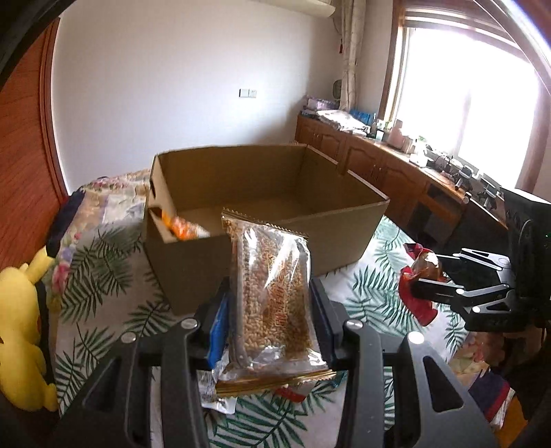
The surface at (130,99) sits 126 centimeters from the camera.
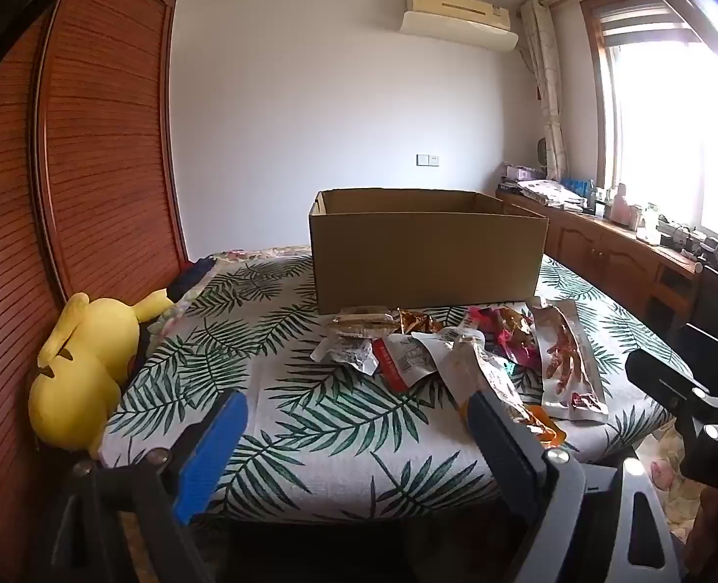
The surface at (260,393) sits 25 centimeters from the camera.
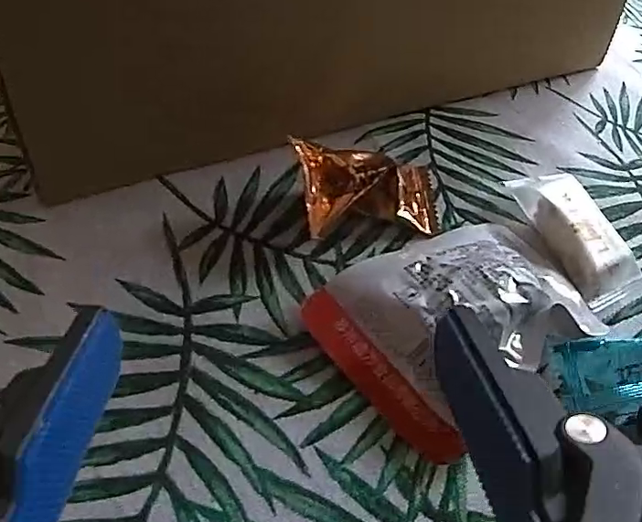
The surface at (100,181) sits 20 centimeters from the camera.
